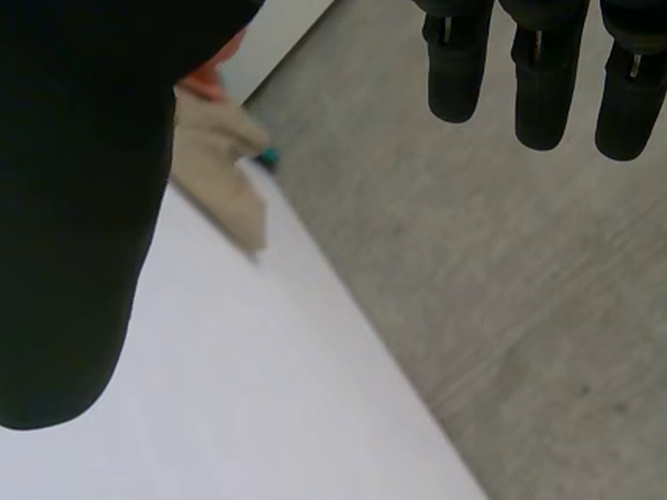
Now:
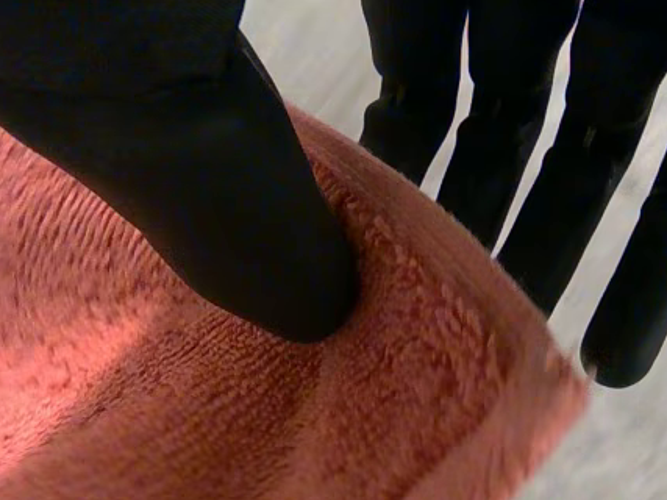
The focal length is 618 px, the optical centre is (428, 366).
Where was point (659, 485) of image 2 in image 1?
out of view
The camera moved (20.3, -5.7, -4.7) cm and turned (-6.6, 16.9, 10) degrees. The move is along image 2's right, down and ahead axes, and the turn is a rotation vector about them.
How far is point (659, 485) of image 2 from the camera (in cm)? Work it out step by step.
Match in image 1: out of view, so can't triangulate
Depth by eye ~ 60.5 cm
